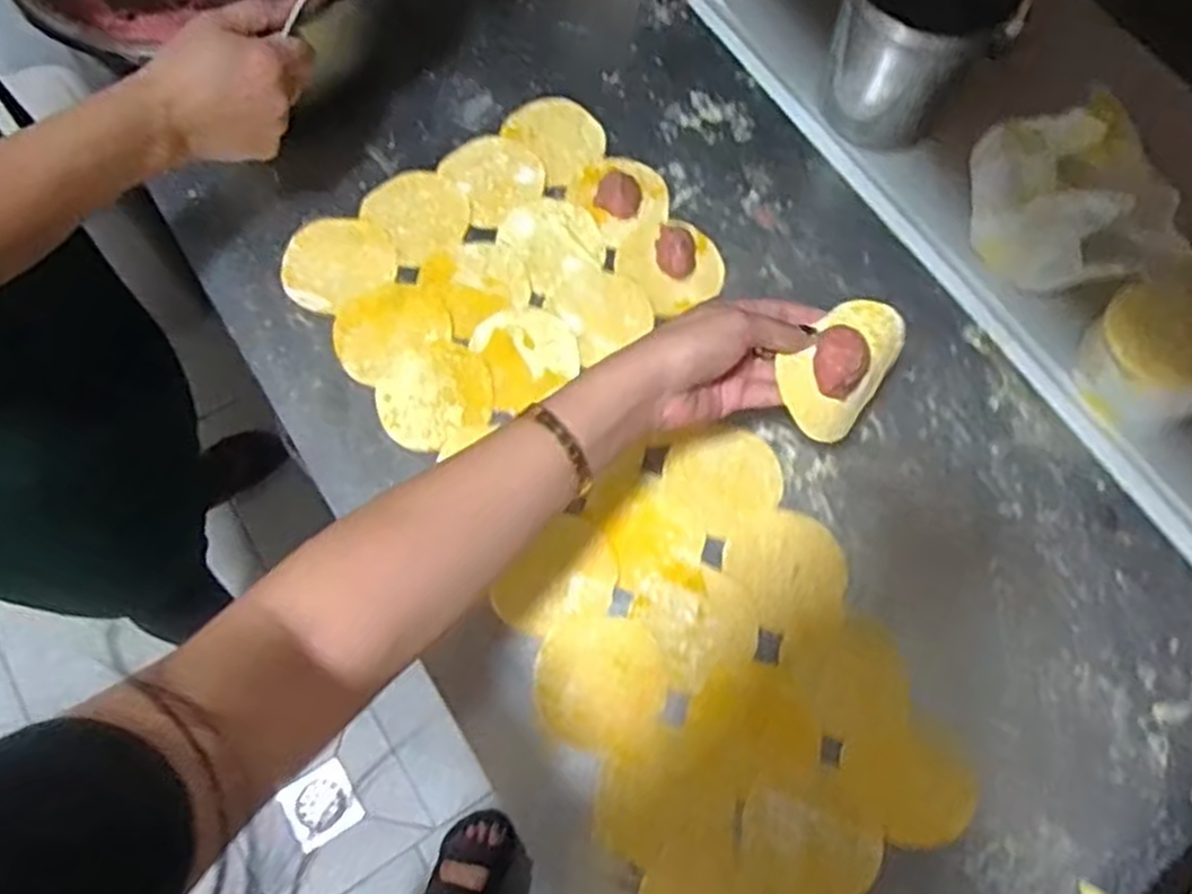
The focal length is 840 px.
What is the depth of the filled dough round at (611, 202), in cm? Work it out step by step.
Endpoints: (605, 157), (661, 223)
Actual size: about 7.0 cm
Size in the image = sqrt((661 - 605)^2 + (223 - 157)^2) = 87 px
Depth = focal length * actual size / size in the image = 840 * 7.0 / 87 = 67.6 cm
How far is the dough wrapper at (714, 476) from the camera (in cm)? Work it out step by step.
Endpoints: (661, 481), (783, 481)
Actual size: about 8.6 cm
Size in the image = 783 - 661 = 122 px
Depth = focal length * actual size / size in the image = 840 * 8.6 / 122 = 59.2 cm
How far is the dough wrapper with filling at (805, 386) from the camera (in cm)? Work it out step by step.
Endpoints: (790, 415), (902, 316)
Actual size: about 8.6 cm
Size in the image = sqrt((902 - 790)^2 + (415 - 316)^2) = 149 px
Depth = focal length * actual size / size in the image = 840 * 8.6 / 149 = 48.5 cm
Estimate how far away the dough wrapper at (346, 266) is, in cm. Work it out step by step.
Endpoints: (280, 266), (398, 266)
Actual size: about 9.1 cm
Size in the image = 398 - 280 = 118 px
Depth = focal length * actual size / size in the image = 840 * 9.1 / 118 = 64.8 cm
